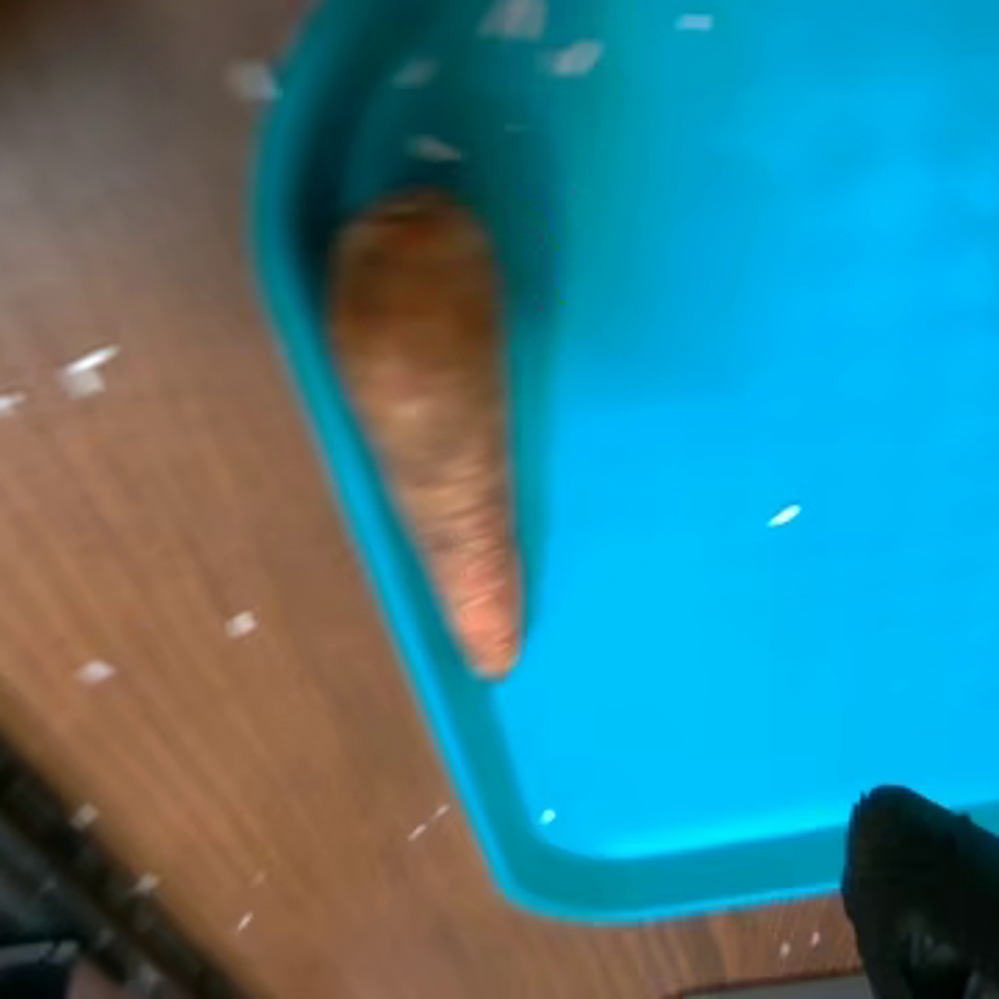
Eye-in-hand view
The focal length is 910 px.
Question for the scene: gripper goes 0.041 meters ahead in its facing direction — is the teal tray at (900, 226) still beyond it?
yes
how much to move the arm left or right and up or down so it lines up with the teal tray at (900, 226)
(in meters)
0.080 meters right, 0.048 meters up
